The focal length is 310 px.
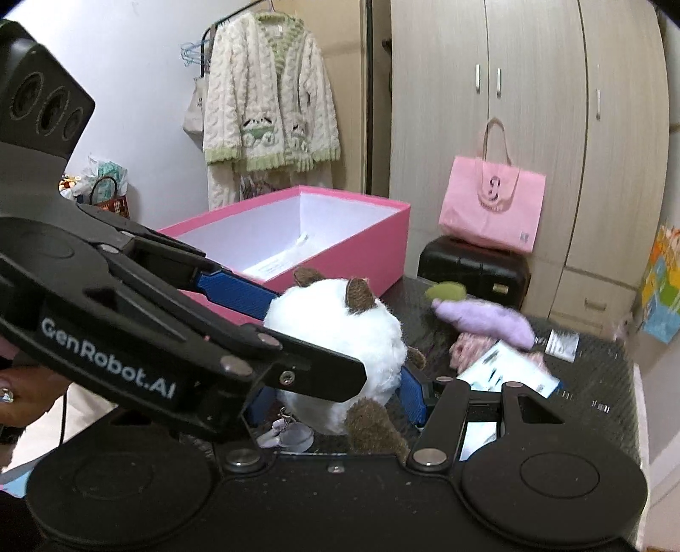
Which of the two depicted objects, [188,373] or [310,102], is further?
[310,102]

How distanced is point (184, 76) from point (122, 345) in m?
1.71

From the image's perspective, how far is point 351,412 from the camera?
4.58 inches

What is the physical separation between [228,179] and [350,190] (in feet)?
1.81

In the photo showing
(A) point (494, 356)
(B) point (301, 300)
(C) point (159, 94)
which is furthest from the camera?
(C) point (159, 94)

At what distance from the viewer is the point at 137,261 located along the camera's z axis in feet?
0.43

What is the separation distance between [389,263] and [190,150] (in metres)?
1.46

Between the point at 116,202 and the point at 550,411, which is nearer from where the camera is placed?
the point at 550,411

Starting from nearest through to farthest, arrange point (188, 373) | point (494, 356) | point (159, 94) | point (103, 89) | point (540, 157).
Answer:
point (188, 373), point (494, 356), point (540, 157), point (103, 89), point (159, 94)

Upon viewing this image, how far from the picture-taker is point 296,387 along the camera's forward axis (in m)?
0.10

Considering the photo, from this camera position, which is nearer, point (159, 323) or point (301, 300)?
point (159, 323)

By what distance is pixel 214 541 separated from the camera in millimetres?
34

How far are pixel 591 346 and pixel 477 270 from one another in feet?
1.99

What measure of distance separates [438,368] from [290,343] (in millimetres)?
238

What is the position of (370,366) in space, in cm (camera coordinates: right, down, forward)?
(1.4, 2.8, 12.2)

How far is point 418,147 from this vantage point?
100.9 cm

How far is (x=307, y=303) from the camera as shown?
0.455ft

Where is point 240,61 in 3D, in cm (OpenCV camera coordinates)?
(-31.9, -79.1, 82.1)

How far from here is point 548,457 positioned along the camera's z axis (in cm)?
4.5

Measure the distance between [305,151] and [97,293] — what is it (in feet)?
4.07

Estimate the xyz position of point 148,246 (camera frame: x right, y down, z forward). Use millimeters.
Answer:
(-91, -24, 134)

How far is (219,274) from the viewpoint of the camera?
0.16 meters

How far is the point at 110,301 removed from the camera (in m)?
0.07
